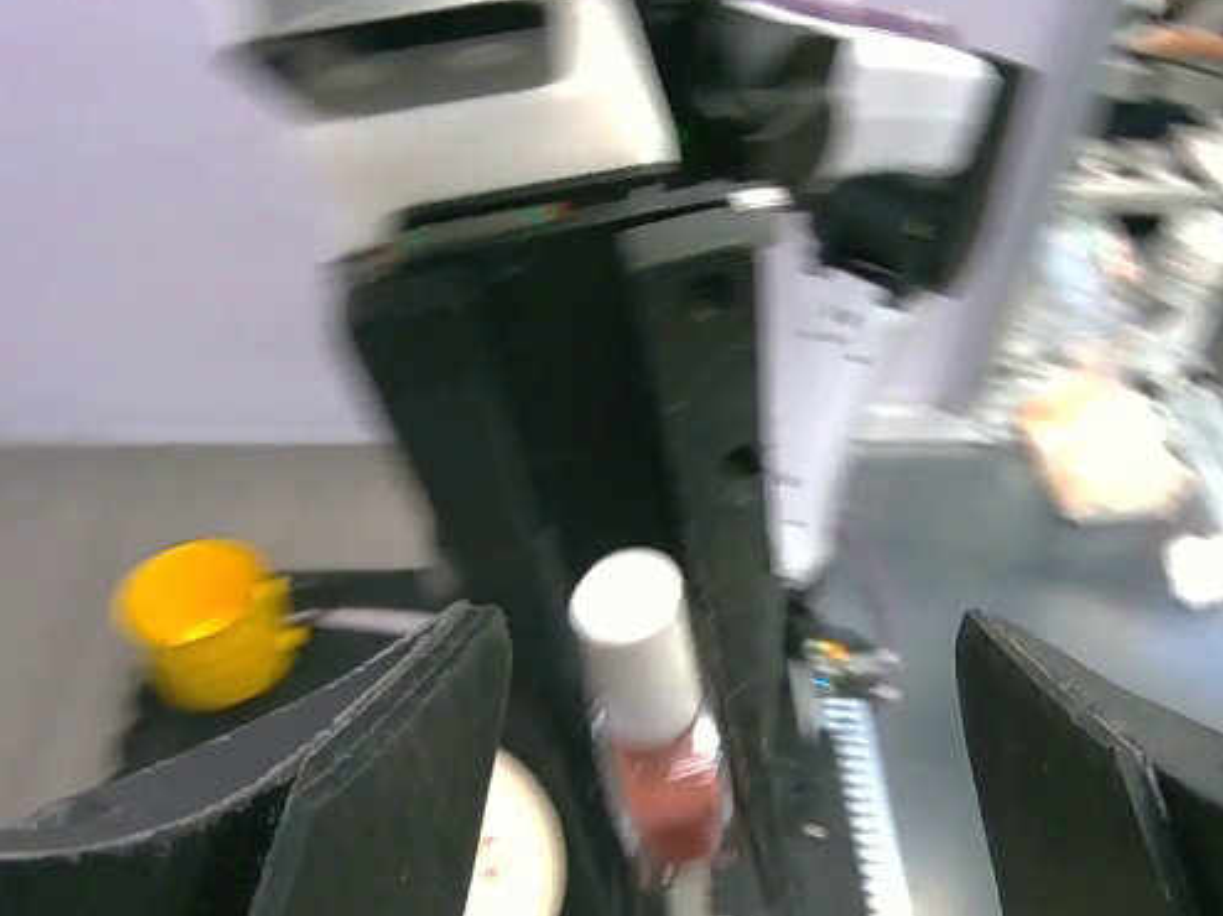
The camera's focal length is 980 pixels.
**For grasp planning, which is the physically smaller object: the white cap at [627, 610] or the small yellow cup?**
The white cap.

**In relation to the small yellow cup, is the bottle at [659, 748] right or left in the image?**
Right.

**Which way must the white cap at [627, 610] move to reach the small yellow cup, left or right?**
Left.

